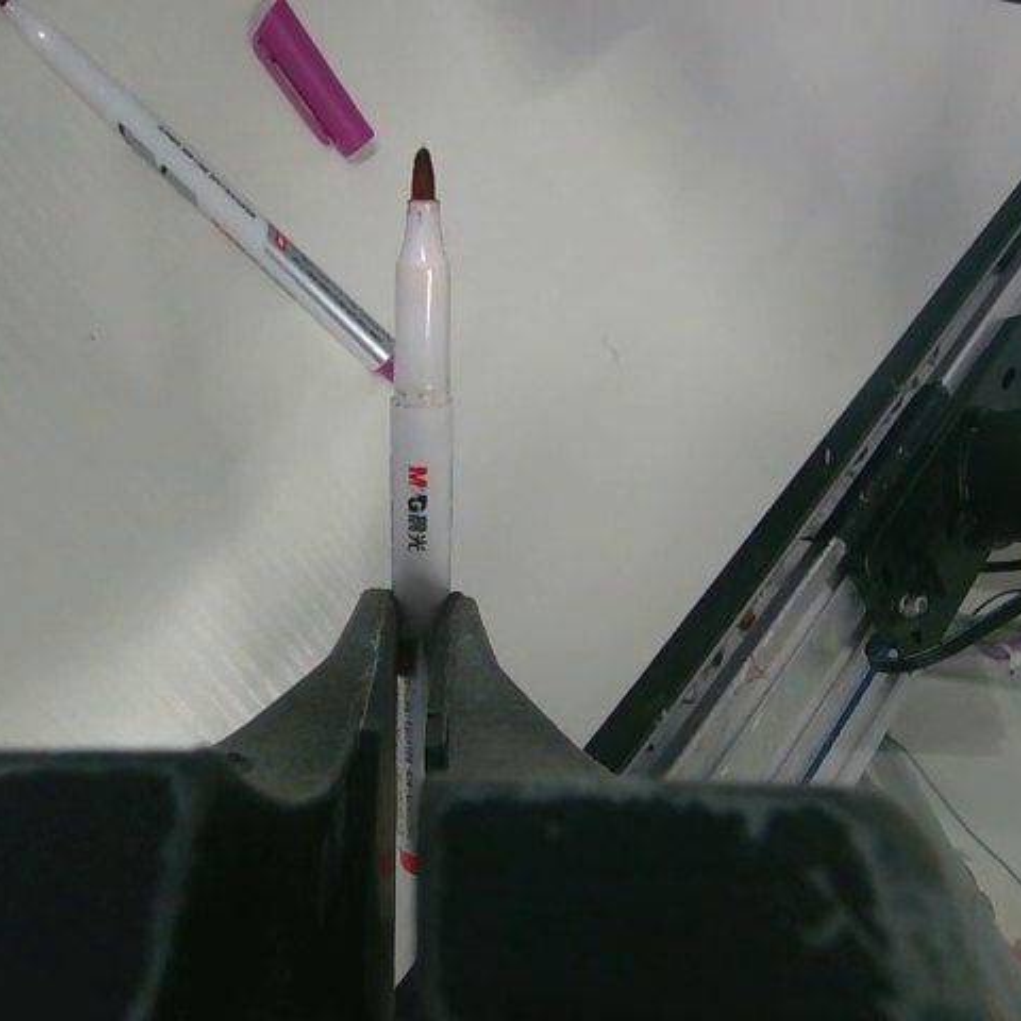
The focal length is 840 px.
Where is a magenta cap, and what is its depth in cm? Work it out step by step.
Location: (281, 41)
Edges: (287, 96), (329, 68)
Apparent span = sqrt((329 - 287)**2 + (96 - 68)**2) = 50 px
Actual span ~ 1.4 cm
Depth = focal length * actual span / apparent span = 840 * 1.4 / 50 = 23.5 cm
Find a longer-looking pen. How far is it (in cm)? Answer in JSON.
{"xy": [424, 409], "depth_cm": 12.7}
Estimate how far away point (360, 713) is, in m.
0.091
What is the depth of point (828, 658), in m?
0.355
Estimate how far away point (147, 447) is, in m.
0.209
